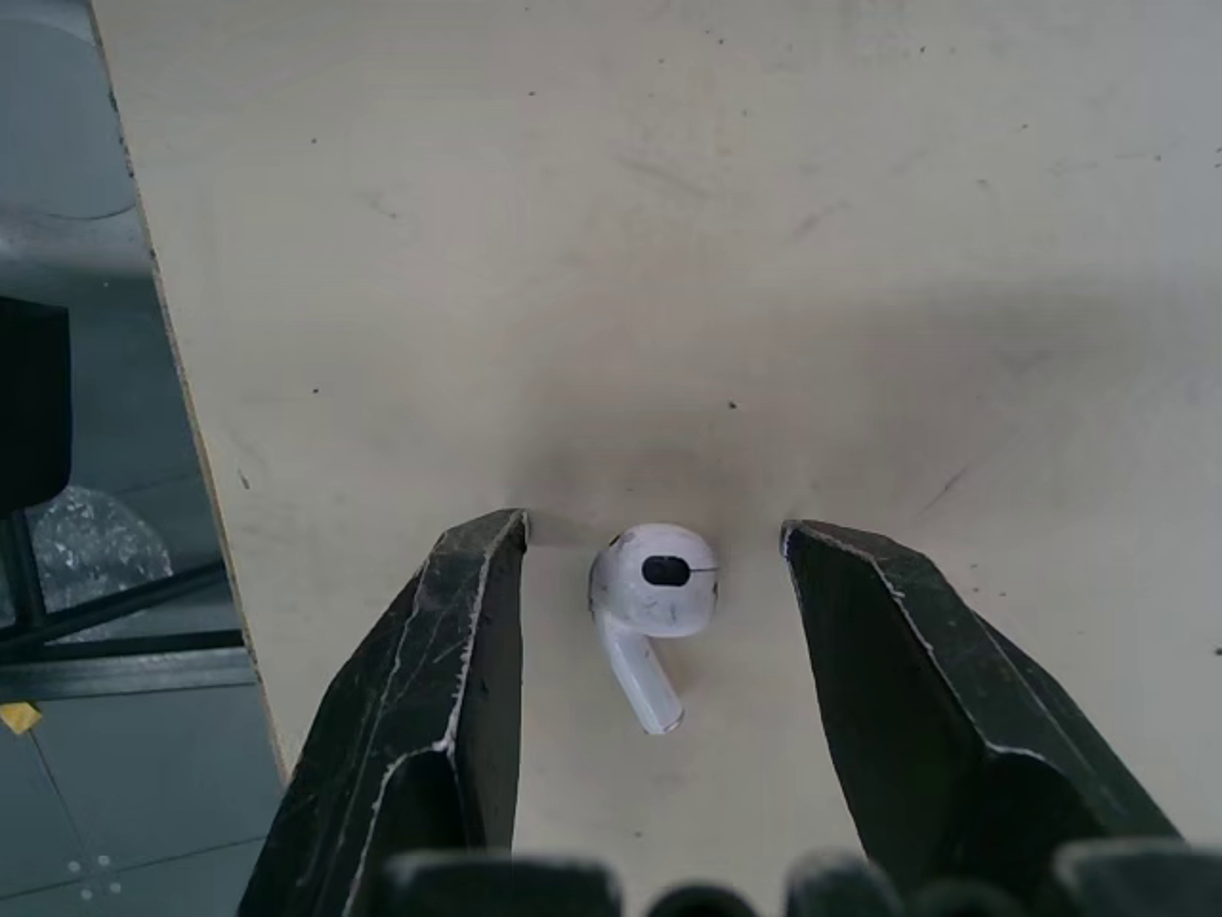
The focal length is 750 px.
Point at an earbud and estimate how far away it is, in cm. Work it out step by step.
Position in the image: (655, 574)
Edges: (653, 524), (653, 732)
Span in the image = 732 - 524 = 208 px
True span ~ 3.1 cm
Distance = focal length * true span / span in the image = 750 * 3.1 / 208 = 11.2 cm
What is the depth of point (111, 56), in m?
0.095
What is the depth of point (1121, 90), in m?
0.099
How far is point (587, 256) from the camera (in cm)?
10.2
